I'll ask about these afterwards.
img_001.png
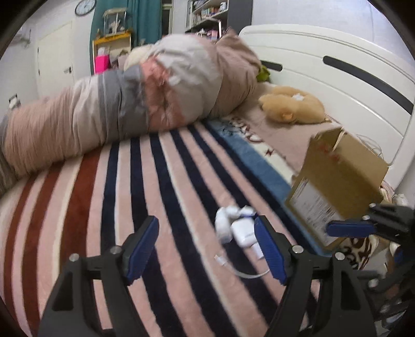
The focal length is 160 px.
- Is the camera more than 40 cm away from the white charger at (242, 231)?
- no
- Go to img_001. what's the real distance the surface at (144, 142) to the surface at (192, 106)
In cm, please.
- ~19.6 cm
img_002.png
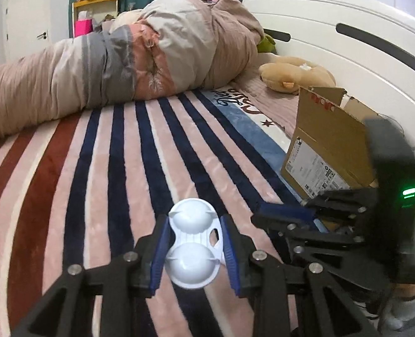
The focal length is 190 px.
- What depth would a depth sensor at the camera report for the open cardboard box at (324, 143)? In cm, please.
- ~22.9 cm
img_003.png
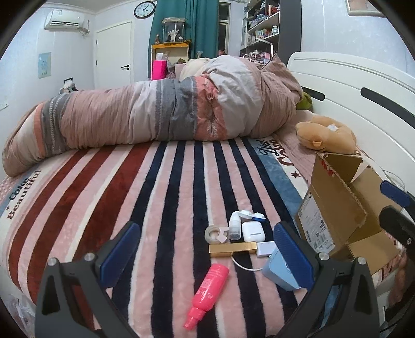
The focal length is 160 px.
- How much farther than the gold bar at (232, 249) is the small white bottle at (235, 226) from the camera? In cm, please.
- ~3.9 cm
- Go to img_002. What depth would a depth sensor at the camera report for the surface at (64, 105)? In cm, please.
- ~40.1 cm
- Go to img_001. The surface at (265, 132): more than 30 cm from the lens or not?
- yes
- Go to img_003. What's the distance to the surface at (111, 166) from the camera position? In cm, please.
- ~45.4 cm
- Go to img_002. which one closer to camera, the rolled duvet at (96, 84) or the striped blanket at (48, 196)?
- the striped blanket
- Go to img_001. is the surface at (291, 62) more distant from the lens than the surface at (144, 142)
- yes
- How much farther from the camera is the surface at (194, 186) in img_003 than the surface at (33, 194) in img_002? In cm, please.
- 17.8 cm
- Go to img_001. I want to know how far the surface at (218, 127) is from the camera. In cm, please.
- ~57.6 cm
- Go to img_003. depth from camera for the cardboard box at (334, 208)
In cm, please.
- ~19.5 cm
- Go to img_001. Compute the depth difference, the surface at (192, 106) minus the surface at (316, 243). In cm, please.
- ~25.0 cm
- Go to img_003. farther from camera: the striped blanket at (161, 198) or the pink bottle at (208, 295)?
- the striped blanket
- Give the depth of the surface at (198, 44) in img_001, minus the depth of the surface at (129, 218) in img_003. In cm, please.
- 7.5 cm
